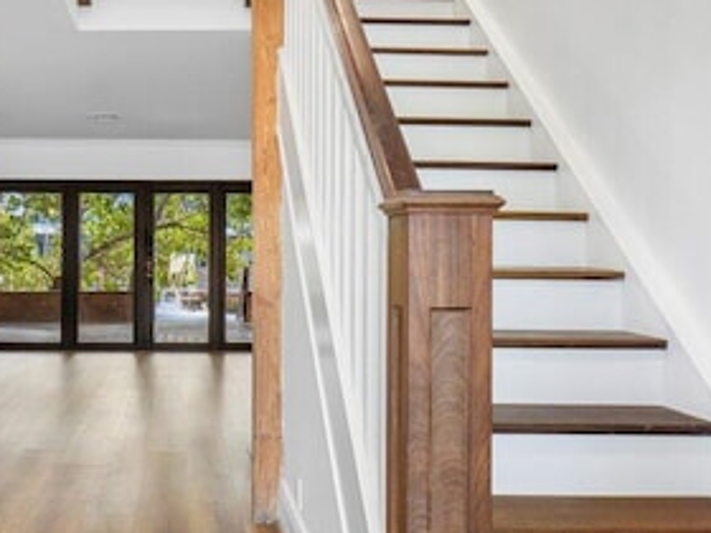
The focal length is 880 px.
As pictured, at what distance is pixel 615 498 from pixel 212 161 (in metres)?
7.68

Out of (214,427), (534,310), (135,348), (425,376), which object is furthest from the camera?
(135,348)

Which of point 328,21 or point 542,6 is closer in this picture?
point 328,21

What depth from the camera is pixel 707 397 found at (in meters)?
2.34

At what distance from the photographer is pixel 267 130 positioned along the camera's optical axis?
3.58m

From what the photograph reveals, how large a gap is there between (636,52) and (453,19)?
1.48m

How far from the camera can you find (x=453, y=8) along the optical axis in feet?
13.9

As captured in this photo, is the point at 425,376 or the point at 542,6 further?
the point at 542,6

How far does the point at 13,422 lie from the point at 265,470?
2.42 m

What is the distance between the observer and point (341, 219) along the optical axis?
2.15 metres

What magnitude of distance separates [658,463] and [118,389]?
198 inches

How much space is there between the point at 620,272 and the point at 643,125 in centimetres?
43

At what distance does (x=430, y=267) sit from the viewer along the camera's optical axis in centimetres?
143

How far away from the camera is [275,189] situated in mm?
3569

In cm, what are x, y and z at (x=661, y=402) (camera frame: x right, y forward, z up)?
(79, 252, -36)

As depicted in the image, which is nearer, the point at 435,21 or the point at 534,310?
the point at 534,310

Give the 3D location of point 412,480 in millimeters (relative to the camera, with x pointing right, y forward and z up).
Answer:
(84, 1412, -337)

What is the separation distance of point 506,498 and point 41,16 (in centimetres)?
361

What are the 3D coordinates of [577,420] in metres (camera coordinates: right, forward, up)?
(0.52, 2.26, -0.37)

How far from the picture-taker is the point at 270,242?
11.7ft

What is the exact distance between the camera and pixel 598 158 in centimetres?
301

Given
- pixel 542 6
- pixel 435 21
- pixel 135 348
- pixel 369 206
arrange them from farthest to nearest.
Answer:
pixel 135 348, pixel 435 21, pixel 542 6, pixel 369 206

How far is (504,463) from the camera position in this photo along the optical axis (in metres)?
2.21
